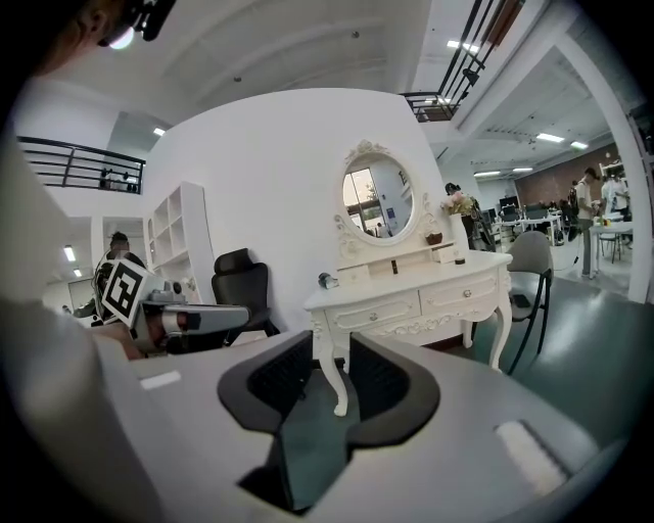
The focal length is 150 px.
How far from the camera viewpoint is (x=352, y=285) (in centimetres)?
76.8

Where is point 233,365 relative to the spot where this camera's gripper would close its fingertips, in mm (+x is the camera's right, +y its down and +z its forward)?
(-32, -10, -58)

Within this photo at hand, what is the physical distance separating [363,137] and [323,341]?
1292 millimetres

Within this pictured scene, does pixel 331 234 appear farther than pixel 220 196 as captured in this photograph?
No

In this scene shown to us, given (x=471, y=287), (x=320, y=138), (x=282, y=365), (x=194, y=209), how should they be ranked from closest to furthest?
(x=282, y=365) < (x=471, y=287) < (x=320, y=138) < (x=194, y=209)

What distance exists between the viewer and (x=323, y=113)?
949mm

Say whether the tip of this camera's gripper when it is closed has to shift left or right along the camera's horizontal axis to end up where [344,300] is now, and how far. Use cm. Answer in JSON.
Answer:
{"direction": "right", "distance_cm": 6.6}

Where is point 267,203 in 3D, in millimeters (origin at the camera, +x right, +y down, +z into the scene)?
(-488, -420, 1115)

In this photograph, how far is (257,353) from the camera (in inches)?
2.44

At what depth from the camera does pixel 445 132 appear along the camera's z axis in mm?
2348

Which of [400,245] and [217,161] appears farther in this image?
[217,161]

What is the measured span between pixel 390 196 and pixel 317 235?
0.571 meters

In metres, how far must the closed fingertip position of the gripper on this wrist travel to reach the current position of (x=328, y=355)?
0.689

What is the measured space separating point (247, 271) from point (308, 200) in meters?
0.709

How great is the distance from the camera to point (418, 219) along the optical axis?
0.880 meters

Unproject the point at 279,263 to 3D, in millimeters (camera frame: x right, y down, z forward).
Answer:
(-385, 41, 1140)

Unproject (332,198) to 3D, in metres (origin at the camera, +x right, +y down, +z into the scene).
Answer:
(0.018, -0.403, 1.012)

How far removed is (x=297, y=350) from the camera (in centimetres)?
8.4

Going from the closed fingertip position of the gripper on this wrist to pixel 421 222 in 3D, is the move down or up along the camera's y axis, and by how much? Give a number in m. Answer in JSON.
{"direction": "up", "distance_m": 0.278}

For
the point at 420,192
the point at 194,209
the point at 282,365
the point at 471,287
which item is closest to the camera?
the point at 282,365

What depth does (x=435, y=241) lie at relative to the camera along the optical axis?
77.6 centimetres

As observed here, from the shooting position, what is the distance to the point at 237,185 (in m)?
1.154

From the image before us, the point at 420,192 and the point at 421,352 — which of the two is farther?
the point at 420,192

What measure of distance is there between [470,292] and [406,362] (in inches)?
27.92

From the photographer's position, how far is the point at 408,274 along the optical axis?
70.1 cm

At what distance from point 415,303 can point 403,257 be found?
1.271ft

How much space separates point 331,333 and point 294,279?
57.6 cm
